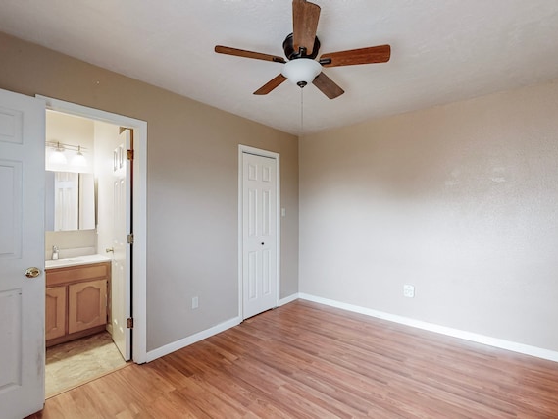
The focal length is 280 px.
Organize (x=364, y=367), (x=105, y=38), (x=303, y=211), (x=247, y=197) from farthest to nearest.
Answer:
(x=303, y=211)
(x=247, y=197)
(x=364, y=367)
(x=105, y=38)

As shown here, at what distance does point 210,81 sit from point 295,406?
8.72 feet

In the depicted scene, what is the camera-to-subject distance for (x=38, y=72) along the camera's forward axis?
1964 mm

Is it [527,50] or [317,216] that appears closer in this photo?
[527,50]

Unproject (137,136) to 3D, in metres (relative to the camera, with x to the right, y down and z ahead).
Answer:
(-1.23, -0.64, 2.49)

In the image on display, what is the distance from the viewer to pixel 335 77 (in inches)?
92.2

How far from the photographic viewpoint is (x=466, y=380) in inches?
85.2

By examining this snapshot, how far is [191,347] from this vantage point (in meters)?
2.78

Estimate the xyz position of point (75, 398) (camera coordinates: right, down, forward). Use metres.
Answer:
(-1.46, 1.36, 2.05)

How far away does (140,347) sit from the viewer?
2.48 metres

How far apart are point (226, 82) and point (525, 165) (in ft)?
9.36

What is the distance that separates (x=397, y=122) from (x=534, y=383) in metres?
2.74

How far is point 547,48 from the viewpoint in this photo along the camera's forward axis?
1902mm

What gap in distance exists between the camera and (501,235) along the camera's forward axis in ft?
8.66

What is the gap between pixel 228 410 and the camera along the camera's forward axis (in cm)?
191

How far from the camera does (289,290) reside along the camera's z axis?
4.15 m

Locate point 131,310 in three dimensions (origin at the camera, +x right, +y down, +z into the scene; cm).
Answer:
(-129, 89, 250)

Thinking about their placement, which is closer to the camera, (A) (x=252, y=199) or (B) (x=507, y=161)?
(B) (x=507, y=161)

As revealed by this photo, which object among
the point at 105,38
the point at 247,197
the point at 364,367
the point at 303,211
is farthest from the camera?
the point at 303,211

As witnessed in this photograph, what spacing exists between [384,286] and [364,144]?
1810 millimetres

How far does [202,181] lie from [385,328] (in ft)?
8.64

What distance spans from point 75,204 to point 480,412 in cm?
431

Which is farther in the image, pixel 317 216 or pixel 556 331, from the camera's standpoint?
pixel 317 216
